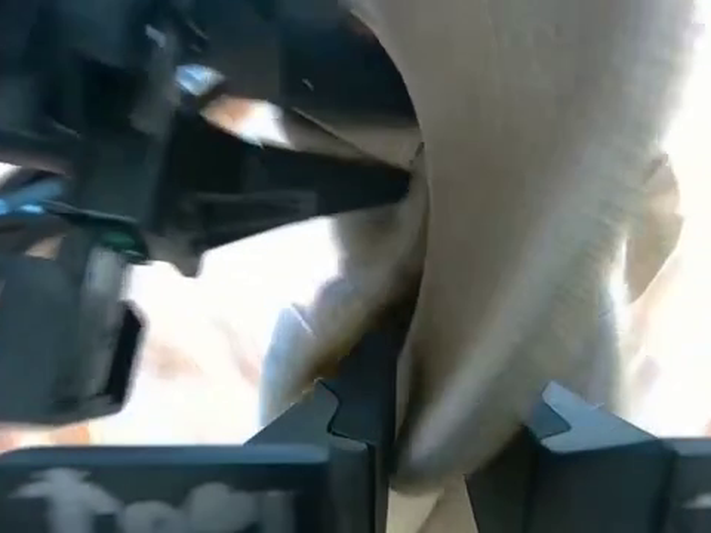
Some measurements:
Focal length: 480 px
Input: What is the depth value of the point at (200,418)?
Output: 12.7 inches.
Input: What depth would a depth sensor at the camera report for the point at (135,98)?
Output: 4.6 inches.
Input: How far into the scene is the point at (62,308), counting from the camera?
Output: 3.8 inches.
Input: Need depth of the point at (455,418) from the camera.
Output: 3.1 inches.
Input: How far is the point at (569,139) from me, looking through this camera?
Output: 2.8 inches.
